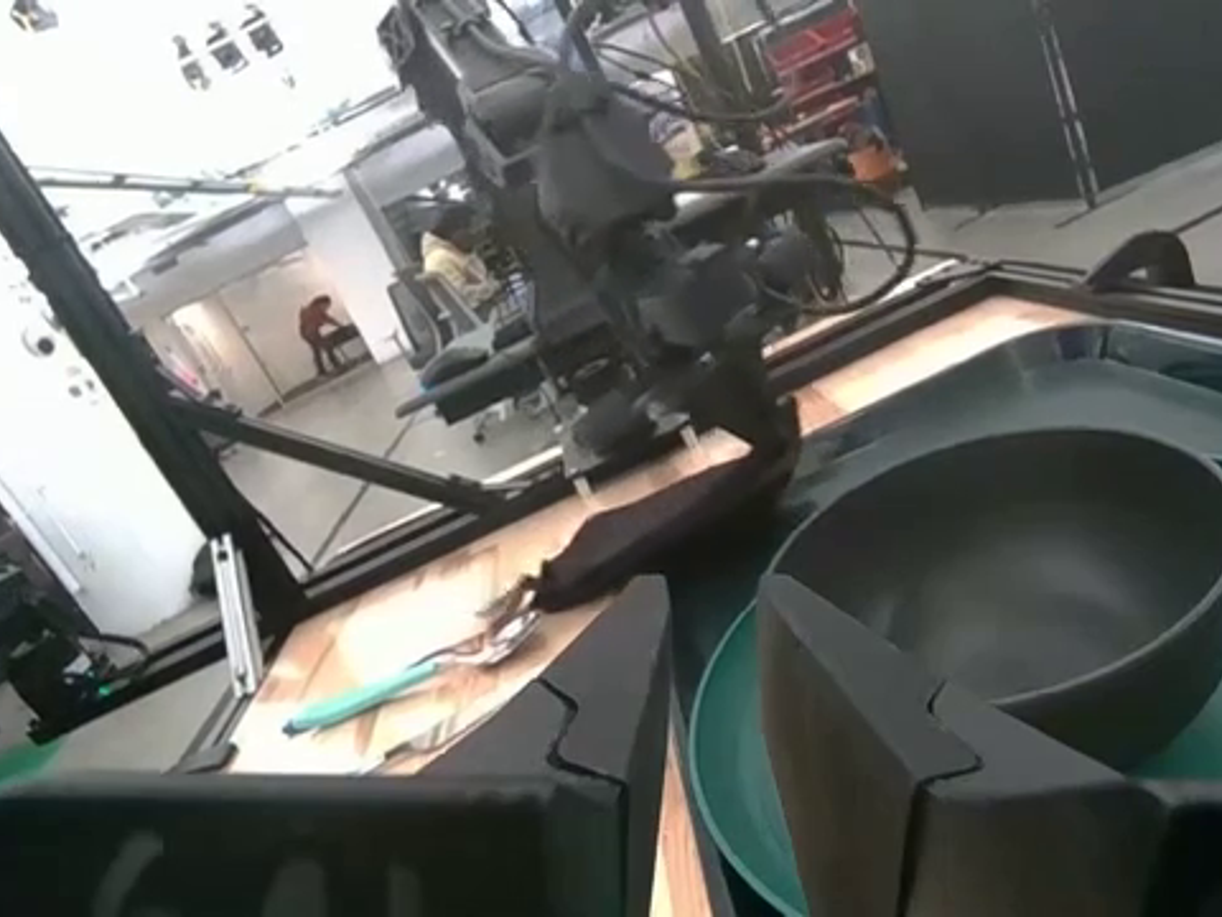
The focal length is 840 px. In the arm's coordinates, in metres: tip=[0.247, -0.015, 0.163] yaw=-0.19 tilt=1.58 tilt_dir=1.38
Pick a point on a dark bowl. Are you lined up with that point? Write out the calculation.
Dark bowl: pixel (1032, 556)
Going straight down, the gripper lands: below the picture
Gap right in the picture ≈ 0.100 m
Gap up in the picture ≈ 0.196 m
Picture right, in the arm's axes = (cos(yaw), sin(yaw)) = (cos(-0.19), sin(-0.19)) = (0.982, -0.189)
Picture up, in the arm's axes = (-sin(yaw), cos(yaw)) = (0.189, 0.982)
Move = gap right * picture right + gap up * picture up = 0.100 * (0.982, -0.189) + 0.196 * (0.189, 0.982) = (0.135, 0.174) m
Goal = tip + move = (0.247, -0.015) + (0.135, 0.174) = (0.382, 0.159) m
Distance to move = sqrt(0.135^2 + 0.174^2) = 0.220 m
Lined up (within 0.02 m)? 0.220 >= 0.02, so no
